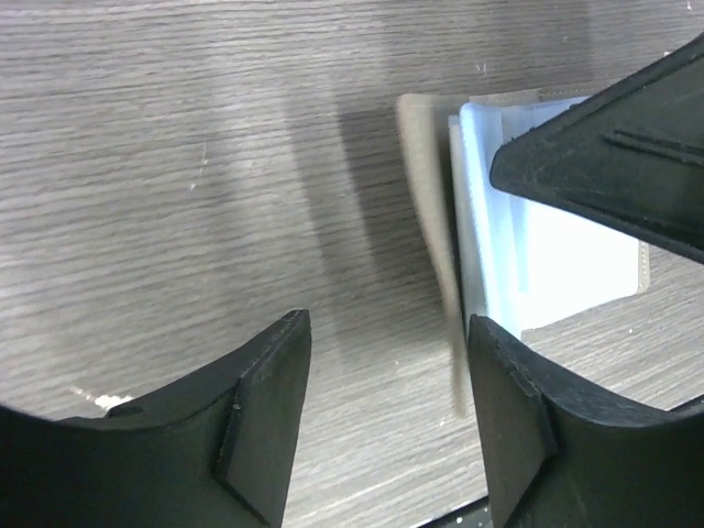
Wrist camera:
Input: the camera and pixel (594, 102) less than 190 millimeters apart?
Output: yes
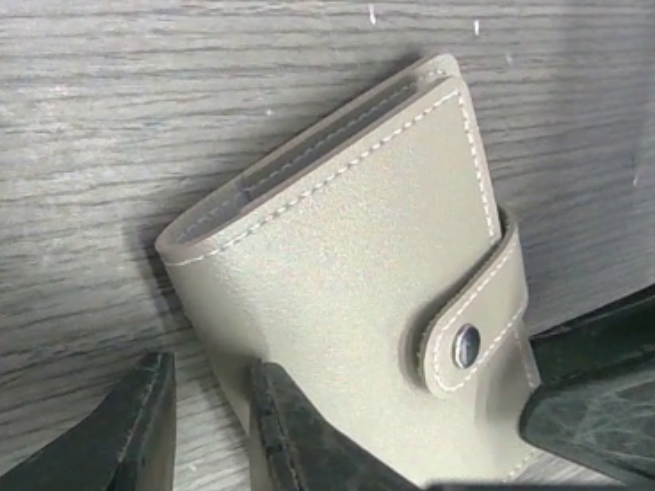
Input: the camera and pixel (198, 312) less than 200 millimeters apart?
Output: yes
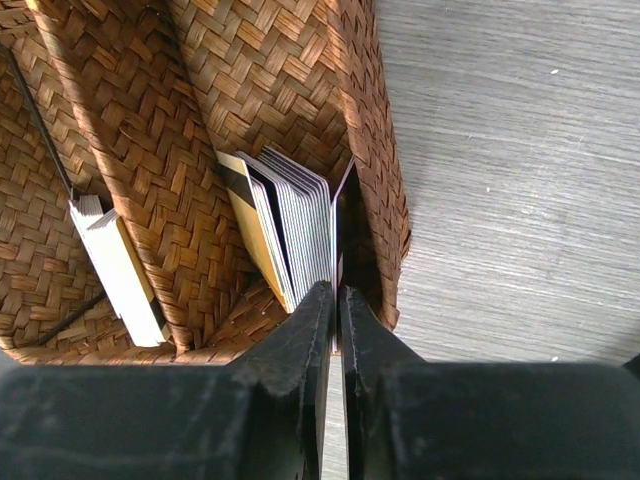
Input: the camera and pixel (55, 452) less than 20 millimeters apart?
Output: no
